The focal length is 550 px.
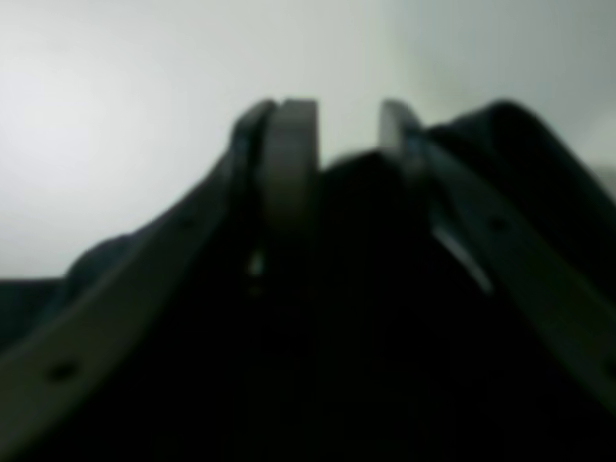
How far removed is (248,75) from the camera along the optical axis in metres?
0.180

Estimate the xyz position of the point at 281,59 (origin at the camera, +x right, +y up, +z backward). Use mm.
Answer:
(-8, 57, -178)

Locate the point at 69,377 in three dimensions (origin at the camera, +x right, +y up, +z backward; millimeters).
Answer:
(-25, -15, -60)

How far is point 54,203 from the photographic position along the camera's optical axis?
19.7cm

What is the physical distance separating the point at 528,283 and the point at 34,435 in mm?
58

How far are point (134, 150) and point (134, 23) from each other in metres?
0.044

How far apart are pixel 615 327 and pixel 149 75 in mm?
167

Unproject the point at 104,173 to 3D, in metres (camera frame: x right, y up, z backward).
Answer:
(-0.069, 0.020, -0.193)

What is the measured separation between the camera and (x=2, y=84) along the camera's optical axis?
19.9 centimetres

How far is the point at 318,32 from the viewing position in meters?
0.175

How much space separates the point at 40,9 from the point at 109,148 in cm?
5.7

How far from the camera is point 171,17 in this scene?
0.609ft

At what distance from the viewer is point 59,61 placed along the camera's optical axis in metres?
0.194

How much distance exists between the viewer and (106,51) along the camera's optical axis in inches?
7.51

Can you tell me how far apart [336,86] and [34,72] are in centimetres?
10.9

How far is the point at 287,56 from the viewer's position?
0.177 meters

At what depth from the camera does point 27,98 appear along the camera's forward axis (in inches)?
7.76
